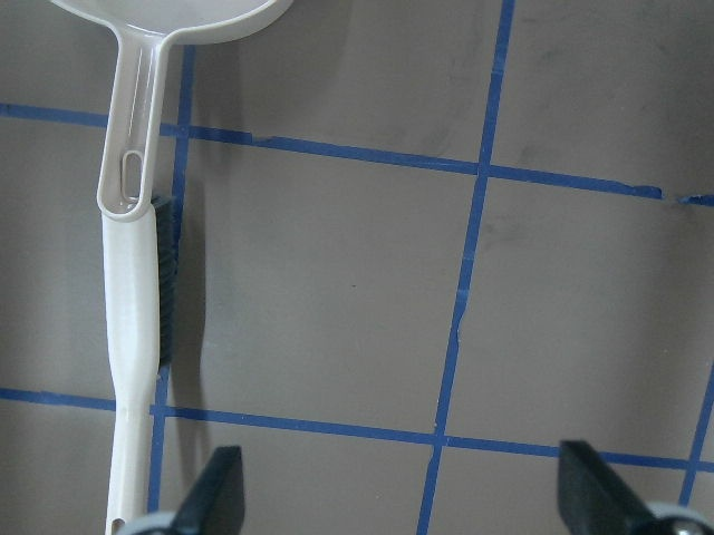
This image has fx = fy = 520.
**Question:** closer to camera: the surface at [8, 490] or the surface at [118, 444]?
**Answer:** surface at [118, 444]

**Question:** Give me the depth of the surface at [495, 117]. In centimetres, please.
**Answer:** 41.6

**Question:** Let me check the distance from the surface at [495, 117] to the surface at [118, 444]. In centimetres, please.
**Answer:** 38.6

